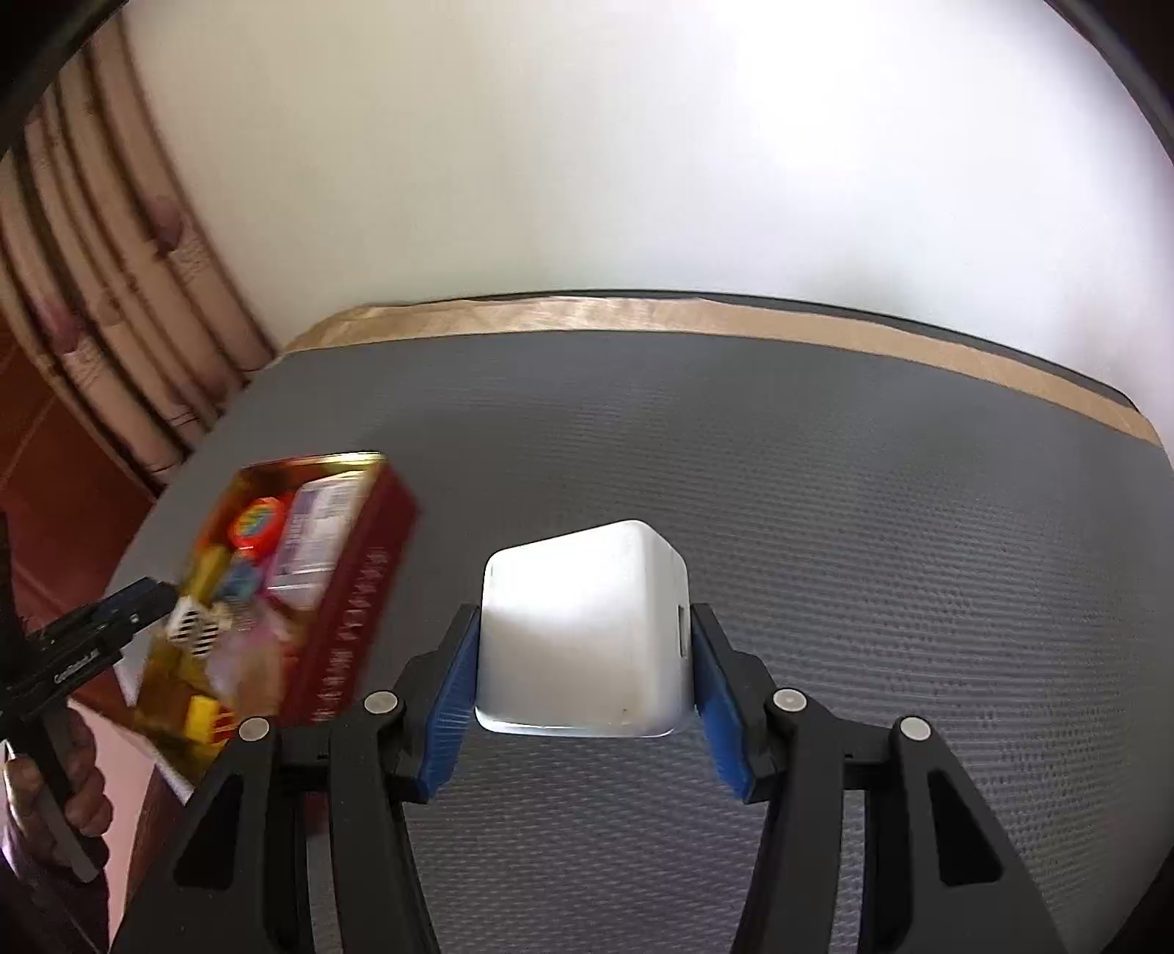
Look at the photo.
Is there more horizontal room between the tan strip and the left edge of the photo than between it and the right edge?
no
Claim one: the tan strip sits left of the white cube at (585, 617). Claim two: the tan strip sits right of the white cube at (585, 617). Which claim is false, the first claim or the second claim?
the second claim
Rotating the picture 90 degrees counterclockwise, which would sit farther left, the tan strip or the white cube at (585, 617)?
the tan strip
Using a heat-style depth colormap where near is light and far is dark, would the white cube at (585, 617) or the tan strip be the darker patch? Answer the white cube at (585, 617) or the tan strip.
the tan strip
